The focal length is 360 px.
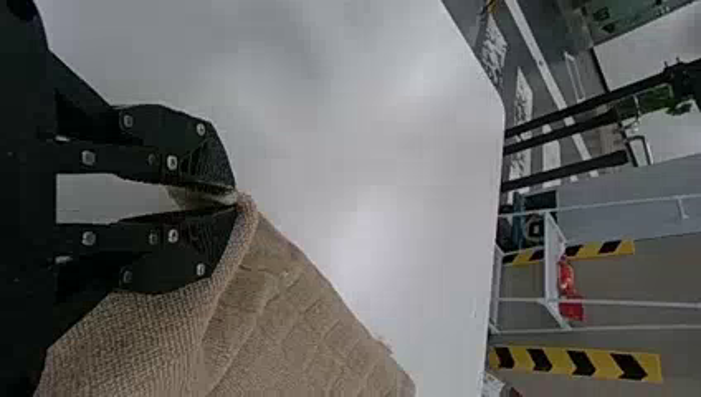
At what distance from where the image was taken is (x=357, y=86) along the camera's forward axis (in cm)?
42.7

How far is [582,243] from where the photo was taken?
6.887ft

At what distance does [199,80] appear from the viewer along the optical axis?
11.01 inches

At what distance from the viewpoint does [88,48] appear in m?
0.230

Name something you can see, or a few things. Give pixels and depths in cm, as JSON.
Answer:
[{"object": "towel", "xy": [290, 321], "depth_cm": 27.6}]

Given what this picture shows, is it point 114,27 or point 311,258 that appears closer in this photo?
point 114,27

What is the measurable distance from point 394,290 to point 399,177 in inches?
5.34

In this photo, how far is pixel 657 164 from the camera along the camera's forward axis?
2.127 meters

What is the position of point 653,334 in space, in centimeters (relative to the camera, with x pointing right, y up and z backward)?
(133.5, -61.8, -159.5)

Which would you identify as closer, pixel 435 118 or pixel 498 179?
pixel 435 118

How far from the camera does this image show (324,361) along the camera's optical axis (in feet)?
0.949

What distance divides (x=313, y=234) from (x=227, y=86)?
0.476 feet

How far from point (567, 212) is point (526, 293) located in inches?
22.32

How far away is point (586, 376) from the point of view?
1715 mm

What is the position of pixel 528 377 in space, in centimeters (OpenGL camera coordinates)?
(98.7, -103.6, -203.8)

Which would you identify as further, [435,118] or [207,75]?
[435,118]

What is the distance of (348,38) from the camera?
1.412 ft

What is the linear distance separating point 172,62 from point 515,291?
2309mm
